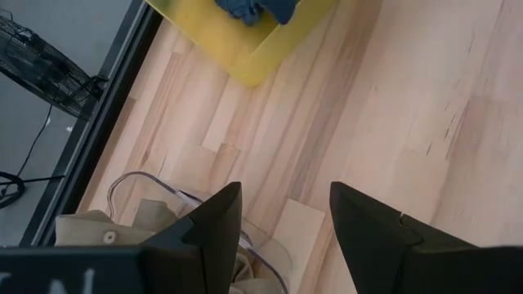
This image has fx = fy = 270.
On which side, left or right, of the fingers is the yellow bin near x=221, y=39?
Left, no doubt.

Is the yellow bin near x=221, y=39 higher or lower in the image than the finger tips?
The yellow bin near x=221, y=39 is higher in the image.

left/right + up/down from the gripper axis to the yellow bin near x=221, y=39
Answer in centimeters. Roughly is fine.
Move 7 centimeters left and 7 centimeters up.

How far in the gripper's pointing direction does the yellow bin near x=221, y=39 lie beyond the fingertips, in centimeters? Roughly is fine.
Close to 27 centimeters.

